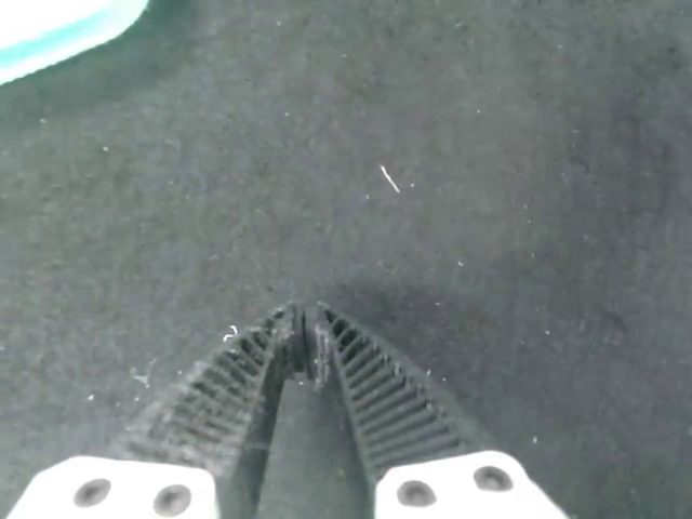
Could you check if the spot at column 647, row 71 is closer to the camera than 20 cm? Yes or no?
yes
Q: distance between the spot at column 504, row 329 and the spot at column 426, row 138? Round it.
approx. 6 cm
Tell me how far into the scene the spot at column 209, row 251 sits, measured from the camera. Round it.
approx. 14 cm
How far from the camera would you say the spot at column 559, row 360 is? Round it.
approx. 15 cm
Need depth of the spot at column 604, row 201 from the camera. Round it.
approx. 15 cm
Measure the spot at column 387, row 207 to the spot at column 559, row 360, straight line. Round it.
approx. 7 cm
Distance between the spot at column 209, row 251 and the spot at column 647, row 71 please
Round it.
approx. 15 cm
